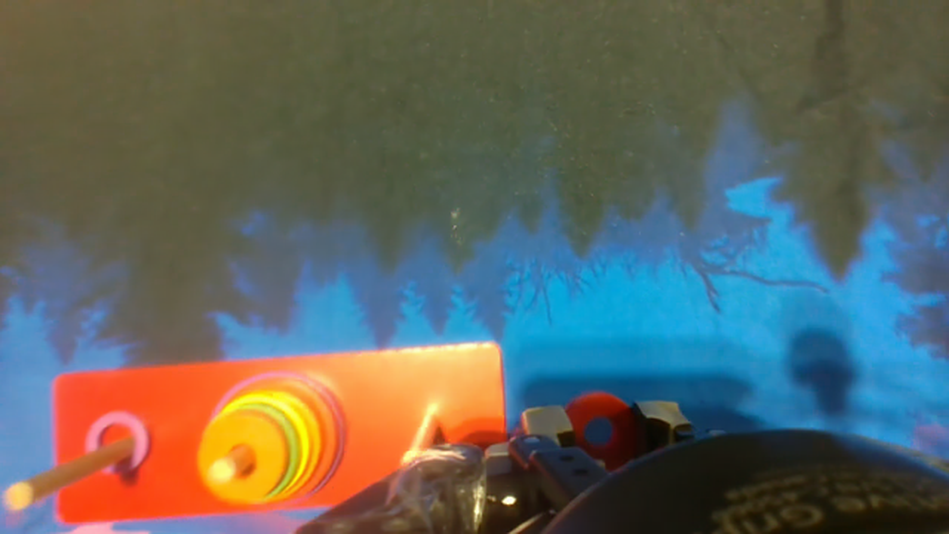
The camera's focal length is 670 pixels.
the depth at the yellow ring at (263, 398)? Roughly 24.2 cm
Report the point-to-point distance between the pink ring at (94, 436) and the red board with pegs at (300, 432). Roughly 9.1 cm
